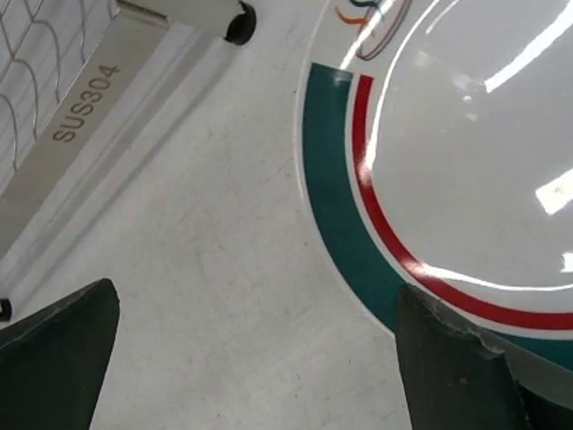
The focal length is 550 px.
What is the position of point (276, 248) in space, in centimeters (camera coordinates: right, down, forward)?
(-0.6, 1.8, 29.3)

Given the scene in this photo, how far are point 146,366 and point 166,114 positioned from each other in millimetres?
171

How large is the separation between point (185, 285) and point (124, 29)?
0.15 metres

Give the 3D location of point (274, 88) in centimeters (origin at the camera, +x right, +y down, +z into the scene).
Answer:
(-0.6, -6.8, 29.5)

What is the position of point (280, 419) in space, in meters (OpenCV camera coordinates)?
(-0.003, 0.110, 0.289)

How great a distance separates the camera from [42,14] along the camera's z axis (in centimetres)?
47.1

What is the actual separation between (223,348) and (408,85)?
18.1cm

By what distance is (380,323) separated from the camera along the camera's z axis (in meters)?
0.22

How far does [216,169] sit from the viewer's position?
1.064 ft

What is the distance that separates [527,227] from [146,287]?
0.25 meters

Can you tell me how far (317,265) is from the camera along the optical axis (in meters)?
0.27

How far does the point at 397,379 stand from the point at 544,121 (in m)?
0.12

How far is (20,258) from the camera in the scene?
50.0 cm

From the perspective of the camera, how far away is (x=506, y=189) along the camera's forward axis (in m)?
0.21

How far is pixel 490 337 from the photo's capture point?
0.10 metres

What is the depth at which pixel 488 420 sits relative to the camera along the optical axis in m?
0.08

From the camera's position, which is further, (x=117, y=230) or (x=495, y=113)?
(x=117, y=230)

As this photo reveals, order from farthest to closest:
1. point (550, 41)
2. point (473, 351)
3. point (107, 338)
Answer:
point (550, 41), point (107, 338), point (473, 351)

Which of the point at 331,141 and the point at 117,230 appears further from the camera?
the point at 117,230

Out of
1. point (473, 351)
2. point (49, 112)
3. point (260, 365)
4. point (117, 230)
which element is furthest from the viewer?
point (49, 112)

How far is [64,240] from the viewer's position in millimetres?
445

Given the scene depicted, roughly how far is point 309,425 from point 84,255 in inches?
9.42
